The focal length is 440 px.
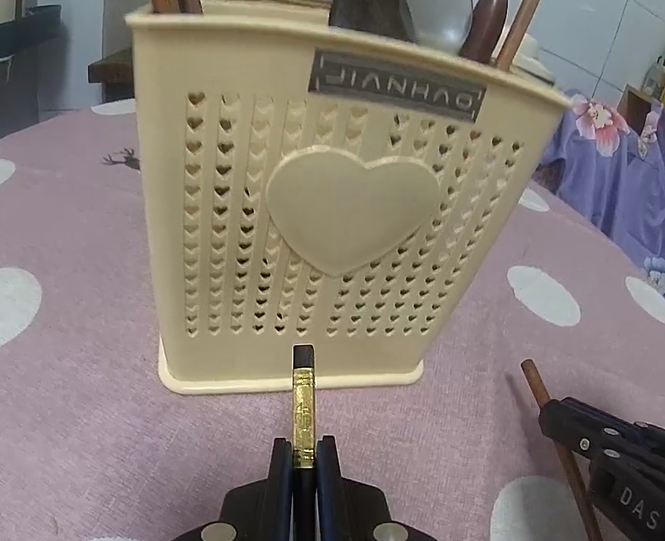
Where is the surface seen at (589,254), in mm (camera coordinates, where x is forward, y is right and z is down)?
(404, 270, -27)

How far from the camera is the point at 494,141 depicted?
0.134 meters

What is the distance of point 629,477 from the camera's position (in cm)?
10.4

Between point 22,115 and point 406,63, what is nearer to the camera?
point 406,63

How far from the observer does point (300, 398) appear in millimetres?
131

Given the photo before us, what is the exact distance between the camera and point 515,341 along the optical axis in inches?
10.34

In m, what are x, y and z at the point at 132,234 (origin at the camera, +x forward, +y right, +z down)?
(0.266, -0.130, -0.027)

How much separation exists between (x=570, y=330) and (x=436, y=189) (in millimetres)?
218

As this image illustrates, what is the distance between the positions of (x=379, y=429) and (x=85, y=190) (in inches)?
10.91

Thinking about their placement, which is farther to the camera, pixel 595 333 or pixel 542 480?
pixel 595 333

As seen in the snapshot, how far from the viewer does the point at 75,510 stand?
127 mm

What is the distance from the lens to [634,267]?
1.382 ft

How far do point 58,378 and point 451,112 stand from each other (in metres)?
0.195

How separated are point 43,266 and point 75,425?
0.392 ft

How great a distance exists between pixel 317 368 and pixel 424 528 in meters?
0.086

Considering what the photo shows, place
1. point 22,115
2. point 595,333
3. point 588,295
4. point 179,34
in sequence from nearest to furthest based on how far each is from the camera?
point 179,34 → point 595,333 → point 588,295 → point 22,115

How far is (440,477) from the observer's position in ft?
0.576

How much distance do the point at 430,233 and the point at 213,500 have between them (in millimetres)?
129

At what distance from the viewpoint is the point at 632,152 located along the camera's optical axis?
0.691 m

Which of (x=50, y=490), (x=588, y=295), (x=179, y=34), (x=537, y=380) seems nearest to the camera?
(x=179, y=34)

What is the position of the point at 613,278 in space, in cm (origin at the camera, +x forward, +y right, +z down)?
(37.9, 28.6, -0.3)

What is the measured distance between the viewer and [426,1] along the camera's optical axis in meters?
0.151
